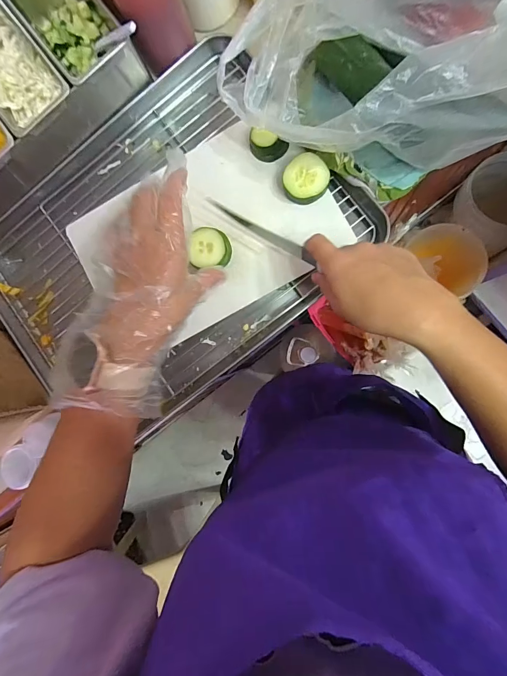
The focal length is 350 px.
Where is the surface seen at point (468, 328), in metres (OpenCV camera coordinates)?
(0.151, -0.007, 0.244)

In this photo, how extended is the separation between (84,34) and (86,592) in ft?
1.681

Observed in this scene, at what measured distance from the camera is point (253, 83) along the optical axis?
0.318 meters

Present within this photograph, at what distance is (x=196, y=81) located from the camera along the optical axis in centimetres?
40.0

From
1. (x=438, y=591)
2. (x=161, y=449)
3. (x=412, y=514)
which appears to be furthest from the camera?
(x=161, y=449)

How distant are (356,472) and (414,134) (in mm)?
262

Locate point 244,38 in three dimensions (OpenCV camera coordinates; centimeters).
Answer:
(-0.7, -24.3, 28.2)

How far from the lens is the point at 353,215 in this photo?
1.227 feet

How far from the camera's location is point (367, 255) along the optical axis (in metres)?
0.262

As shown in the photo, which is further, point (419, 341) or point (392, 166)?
point (392, 166)

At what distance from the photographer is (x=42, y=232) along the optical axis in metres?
0.419

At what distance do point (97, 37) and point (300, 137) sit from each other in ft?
0.854

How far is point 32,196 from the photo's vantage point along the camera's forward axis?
409mm

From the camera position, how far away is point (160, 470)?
131.1 centimetres

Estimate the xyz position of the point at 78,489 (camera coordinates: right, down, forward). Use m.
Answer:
(-0.133, 0.115, 0.265)

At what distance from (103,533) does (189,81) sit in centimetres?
47.5

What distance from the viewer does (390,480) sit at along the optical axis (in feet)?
0.736

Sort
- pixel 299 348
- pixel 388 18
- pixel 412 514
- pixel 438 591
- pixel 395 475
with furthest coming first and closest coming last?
pixel 299 348
pixel 388 18
pixel 395 475
pixel 412 514
pixel 438 591

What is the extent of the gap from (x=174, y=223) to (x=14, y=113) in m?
0.254

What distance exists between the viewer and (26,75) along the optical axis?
1.180 ft

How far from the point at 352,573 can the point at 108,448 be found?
0.195m

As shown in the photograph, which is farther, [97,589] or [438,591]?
[97,589]

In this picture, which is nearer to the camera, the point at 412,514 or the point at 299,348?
the point at 412,514
